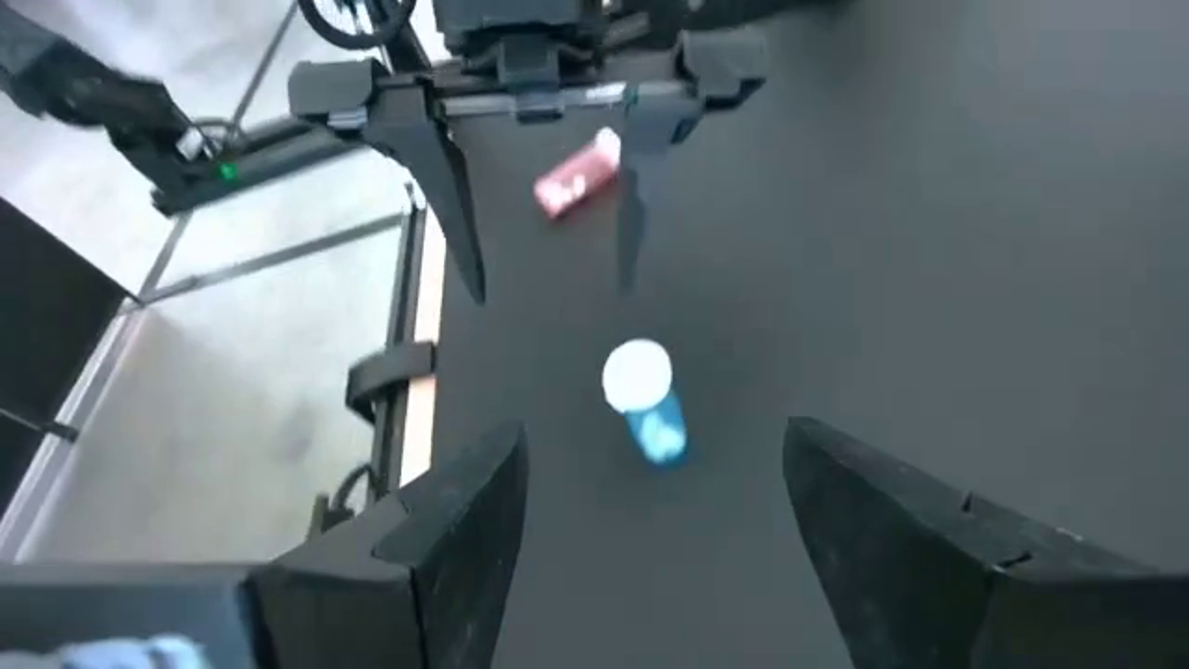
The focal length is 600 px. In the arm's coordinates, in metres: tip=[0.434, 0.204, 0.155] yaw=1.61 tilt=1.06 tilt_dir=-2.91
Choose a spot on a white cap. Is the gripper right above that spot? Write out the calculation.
White cap: pixel (638, 370)
Going straight down, the gripper lands at: (757, 631)
Error right in the image: about -0.026 m
Error up in the image: about 0.083 m
Image right, in the arm's axes = (cos(yaw), sin(yaw)) = (cos(1.61), sin(1.61)) = (-0.039, 0.999)
Image up, in the arm's axes = (-sin(yaw), cos(yaw)) = (-0.999, -0.039)
Move = error right * image right + error up * image up = -0.026 * (-0.039, 0.999) + 0.083 * (-0.999, -0.039) = (-0.082, -0.029) m
Goal = tip + move = (0.434, 0.204) + (-0.082, -0.029) = (0.352, 0.175) m
Length of the move = sqrt((-0.082)^2 + (-0.029)^2) = 0.087 m
Lined up (within 0.02 m)? 0.087 >= 0.02, so no
